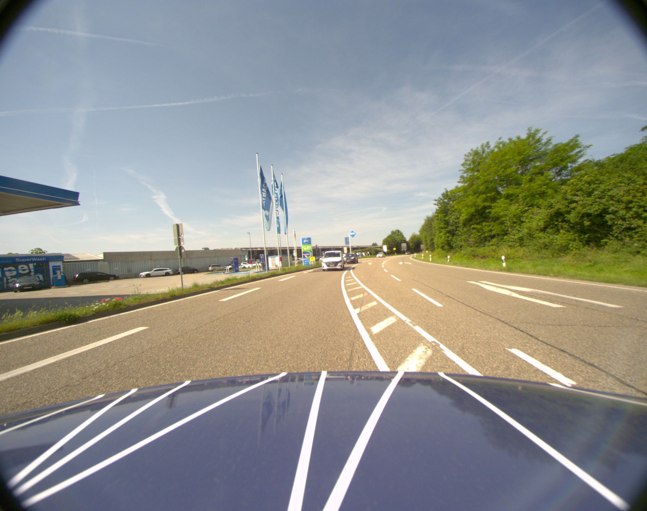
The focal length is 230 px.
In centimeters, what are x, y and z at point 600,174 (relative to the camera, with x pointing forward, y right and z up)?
(1449, 1756, 535)

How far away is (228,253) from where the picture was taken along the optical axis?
173 feet

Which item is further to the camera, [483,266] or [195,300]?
[483,266]

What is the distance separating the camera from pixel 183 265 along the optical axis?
45.2m

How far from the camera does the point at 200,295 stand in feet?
32.3

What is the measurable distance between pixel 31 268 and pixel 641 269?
48627 millimetres

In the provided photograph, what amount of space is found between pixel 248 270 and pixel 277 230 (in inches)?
729

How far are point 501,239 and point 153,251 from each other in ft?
171

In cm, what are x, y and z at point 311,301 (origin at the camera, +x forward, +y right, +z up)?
(815, -47, -155)

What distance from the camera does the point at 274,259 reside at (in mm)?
37553

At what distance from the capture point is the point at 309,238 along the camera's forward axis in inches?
1171

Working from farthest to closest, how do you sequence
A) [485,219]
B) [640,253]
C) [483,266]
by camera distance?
1. [485,219]
2. [483,266]
3. [640,253]

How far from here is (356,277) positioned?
15360 millimetres

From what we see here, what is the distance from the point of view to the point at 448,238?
32256 mm

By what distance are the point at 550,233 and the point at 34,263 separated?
162 ft

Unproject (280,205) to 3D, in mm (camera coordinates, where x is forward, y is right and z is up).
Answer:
(24272, -4748, 5556)

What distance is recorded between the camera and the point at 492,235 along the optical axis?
940 inches

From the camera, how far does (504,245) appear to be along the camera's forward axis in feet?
72.2

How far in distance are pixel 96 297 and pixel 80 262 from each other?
28.5 m

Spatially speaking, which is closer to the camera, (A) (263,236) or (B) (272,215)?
(A) (263,236)

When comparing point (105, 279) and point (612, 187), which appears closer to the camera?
point (612, 187)

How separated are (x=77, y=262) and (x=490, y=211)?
5373 centimetres

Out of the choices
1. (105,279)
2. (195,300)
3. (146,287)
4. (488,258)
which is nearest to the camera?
(195,300)
